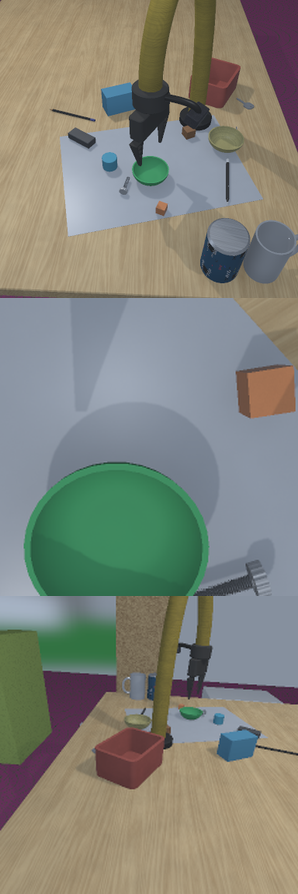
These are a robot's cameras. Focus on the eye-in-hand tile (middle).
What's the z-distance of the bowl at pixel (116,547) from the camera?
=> 23.0 centimeters, roughly.
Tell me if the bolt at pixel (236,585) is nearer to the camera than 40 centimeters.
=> yes
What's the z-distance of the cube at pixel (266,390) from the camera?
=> It's 20.2 centimeters away.
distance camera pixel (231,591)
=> Its depth is about 23.0 centimeters.
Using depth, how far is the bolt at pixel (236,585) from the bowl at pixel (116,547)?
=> They're about 6.6 centimeters apart.
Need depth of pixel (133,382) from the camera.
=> I'd estimate 21.7 centimeters.
